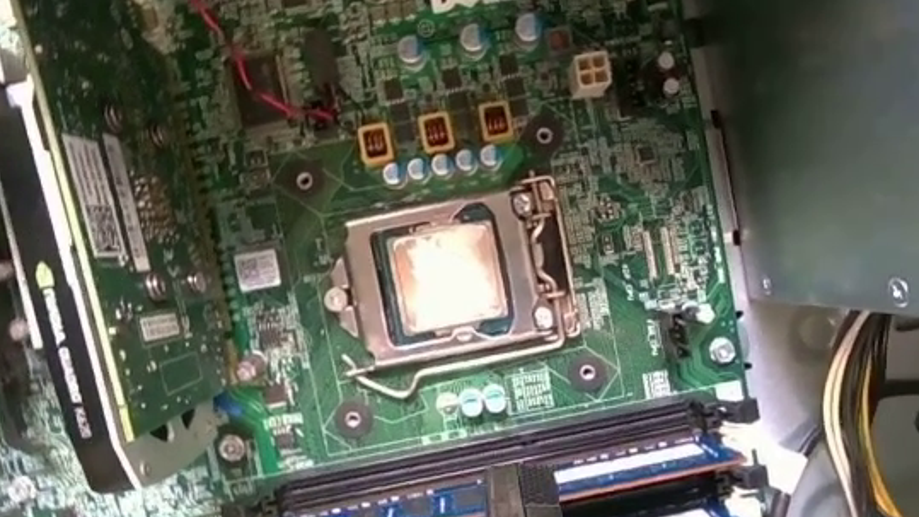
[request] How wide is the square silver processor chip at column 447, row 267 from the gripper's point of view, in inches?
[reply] 1.3
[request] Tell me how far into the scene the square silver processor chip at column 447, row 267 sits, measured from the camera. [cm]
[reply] 20.5
